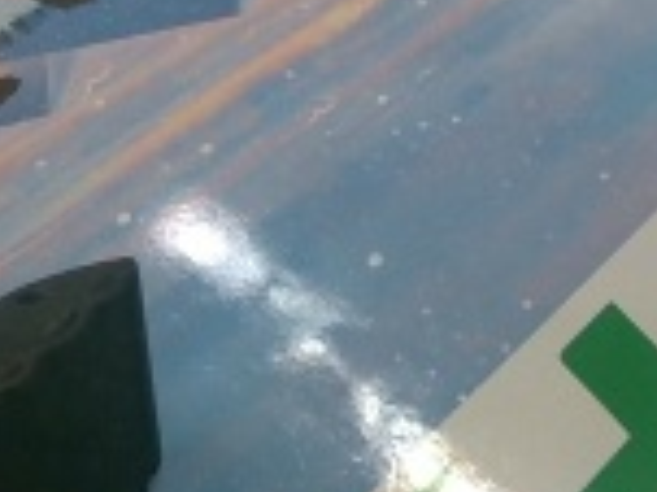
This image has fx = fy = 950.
camera-to-point at (350, 346) distance	10.7 cm
camera-to-point at (567, 380) distance	10.0 cm
camera-to-flat magazine located at (450, 224) distance	11.4 cm
camera-to-point at (45, 311) distance	7.7 cm
camera-to-point at (171, 228) distance	12.0 cm
camera-to-point at (219, 246) distance	11.7 cm
